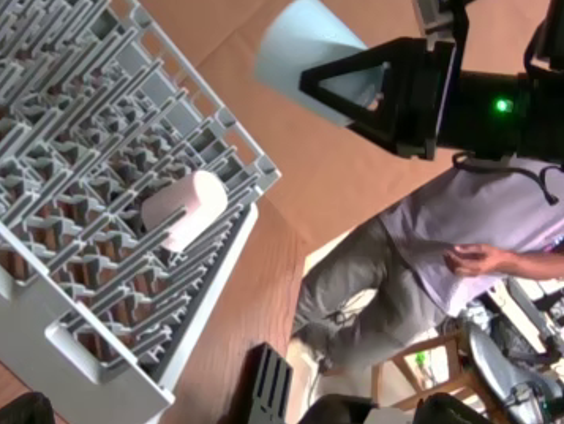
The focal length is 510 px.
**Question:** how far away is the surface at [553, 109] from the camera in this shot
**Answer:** 35.8 centimeters or so.

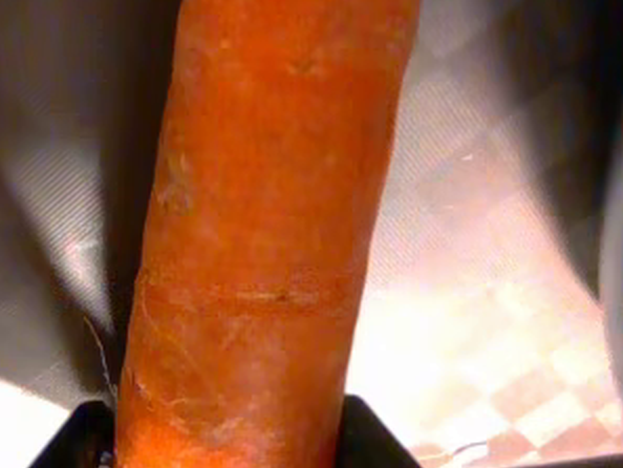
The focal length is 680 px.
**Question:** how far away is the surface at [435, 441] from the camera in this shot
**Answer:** 12.9 centimeters or so.

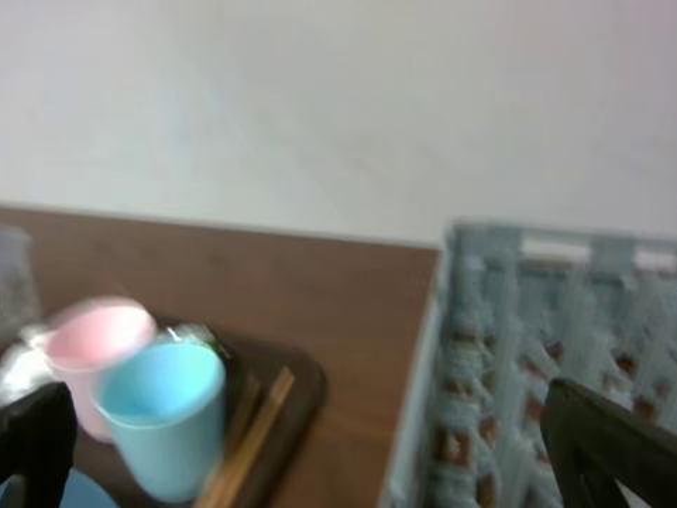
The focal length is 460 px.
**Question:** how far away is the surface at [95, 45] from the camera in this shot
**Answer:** 63.4 centimeters or so.

